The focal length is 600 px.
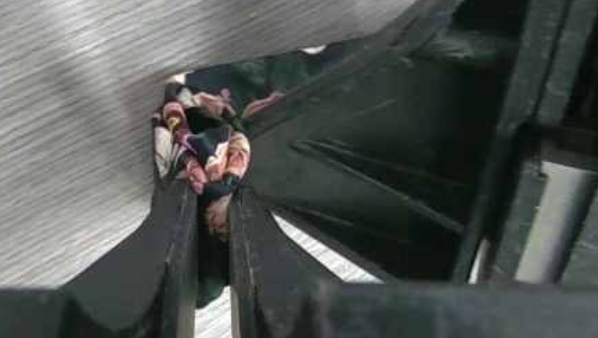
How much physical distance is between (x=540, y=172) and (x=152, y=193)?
0.11 meters

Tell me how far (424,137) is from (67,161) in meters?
0.10

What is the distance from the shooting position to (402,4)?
0.22 m

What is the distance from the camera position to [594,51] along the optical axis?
0.11m

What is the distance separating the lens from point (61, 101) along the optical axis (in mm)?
161

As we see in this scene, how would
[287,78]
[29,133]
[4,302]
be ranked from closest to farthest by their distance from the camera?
[4,302] < [29,133] < [287,78]

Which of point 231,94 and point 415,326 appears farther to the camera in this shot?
point 231,94

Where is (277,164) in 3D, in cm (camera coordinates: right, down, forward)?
(-0.6, -0.1, 16.3)

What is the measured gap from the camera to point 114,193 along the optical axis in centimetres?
17.6

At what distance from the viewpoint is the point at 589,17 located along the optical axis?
0.345 ft

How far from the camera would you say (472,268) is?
139 millimetres

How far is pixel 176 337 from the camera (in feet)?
0.28

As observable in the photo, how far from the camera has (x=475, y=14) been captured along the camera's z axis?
0.12m

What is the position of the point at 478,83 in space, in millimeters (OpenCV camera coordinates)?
(37, -18, 130)

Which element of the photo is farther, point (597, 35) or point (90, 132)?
point (90, 132)

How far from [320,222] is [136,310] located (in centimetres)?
10.0

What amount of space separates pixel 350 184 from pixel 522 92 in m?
0.05

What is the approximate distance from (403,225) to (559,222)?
0.04 meters

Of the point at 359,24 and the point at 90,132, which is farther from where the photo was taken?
the point at 359,24

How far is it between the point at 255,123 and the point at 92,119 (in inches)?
1.92

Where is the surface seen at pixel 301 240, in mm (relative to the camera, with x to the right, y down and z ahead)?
(0, 25, 219)

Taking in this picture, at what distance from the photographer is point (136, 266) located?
0.09m

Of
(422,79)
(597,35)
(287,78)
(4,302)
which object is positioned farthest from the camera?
(287,78)
